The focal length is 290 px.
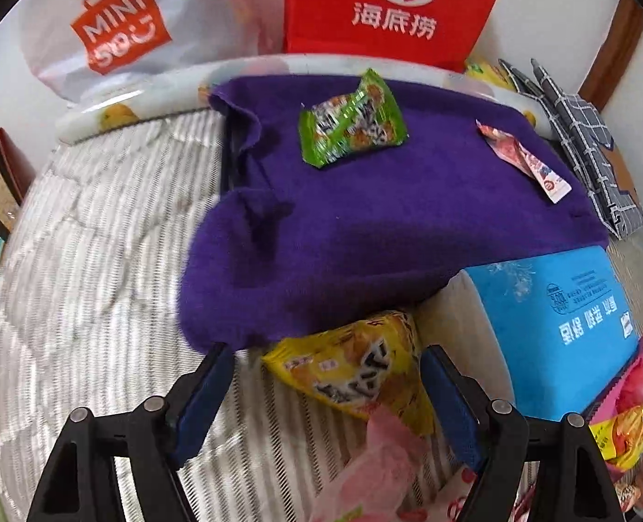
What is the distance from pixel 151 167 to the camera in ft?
0.63

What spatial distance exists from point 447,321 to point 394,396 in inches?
1.77

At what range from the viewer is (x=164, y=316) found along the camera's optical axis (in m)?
0.14

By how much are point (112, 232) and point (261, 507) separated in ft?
0.63

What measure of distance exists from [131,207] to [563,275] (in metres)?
0.27

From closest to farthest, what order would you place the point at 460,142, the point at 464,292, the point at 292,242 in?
the point at 464,292 → the point at 292,242 → the point at 460,142

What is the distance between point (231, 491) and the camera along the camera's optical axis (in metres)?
0.10

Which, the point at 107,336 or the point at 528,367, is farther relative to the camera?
the point at 107,336

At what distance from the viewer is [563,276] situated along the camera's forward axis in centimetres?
10.6

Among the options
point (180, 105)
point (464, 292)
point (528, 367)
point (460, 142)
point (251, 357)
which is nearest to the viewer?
point (528, 367)

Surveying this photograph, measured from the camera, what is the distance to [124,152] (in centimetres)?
20.1

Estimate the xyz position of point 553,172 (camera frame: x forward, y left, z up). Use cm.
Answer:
(20.9, -23.5, 9.3)

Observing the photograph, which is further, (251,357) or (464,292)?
(251,357)

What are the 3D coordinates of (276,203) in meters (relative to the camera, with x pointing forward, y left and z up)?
(0.174, 0.028, 0.036)

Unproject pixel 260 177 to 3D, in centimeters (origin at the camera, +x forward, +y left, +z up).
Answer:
(17.7, 4.0, 5.4)

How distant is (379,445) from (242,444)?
0.07 meters

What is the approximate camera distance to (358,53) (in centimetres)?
25.9

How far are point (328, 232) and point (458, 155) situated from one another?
0.16 metres

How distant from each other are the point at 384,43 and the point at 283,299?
0.31 meters

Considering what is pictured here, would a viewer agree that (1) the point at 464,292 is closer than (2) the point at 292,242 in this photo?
Yes

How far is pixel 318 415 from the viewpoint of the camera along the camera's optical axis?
12.2cm

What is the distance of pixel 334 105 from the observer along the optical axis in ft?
0.59

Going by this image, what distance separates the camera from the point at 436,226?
18.2cm
